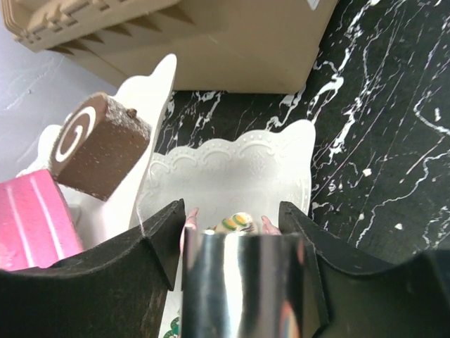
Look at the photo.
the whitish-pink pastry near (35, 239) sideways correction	Left by 9.6 centimeters.
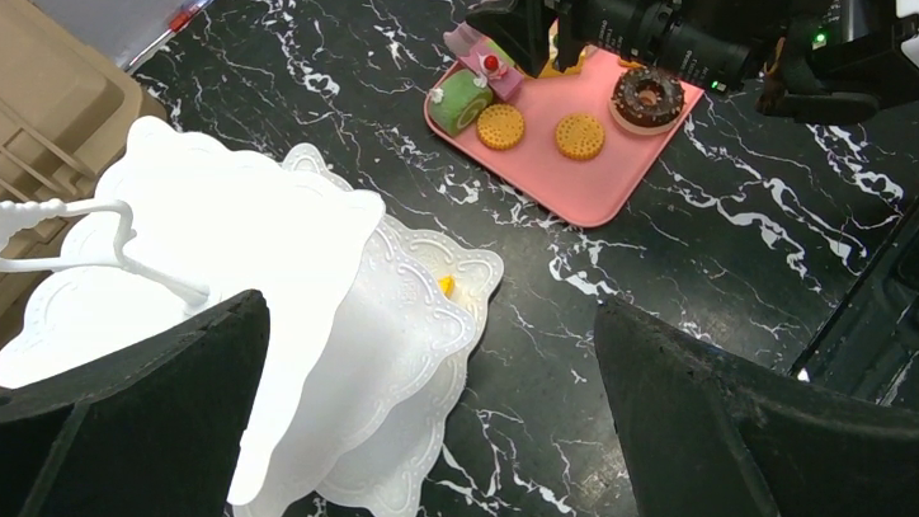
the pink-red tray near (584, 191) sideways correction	Right by 14.2 centimeters.
